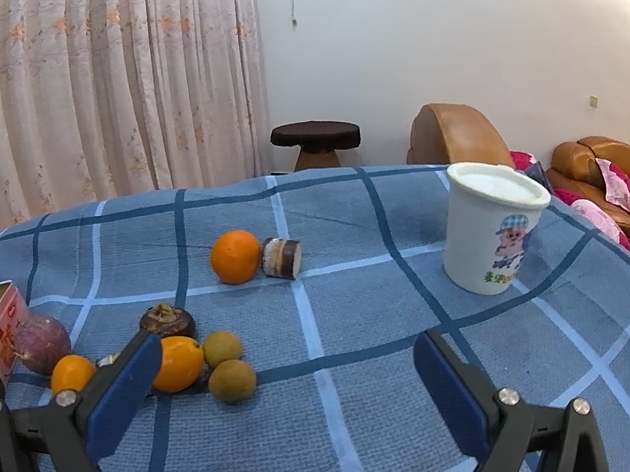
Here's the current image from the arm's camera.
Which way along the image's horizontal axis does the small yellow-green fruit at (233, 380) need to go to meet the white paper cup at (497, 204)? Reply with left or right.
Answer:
Right
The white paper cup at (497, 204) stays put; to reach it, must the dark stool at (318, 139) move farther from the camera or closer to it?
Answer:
Closer
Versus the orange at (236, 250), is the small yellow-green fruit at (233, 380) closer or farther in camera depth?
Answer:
Closer
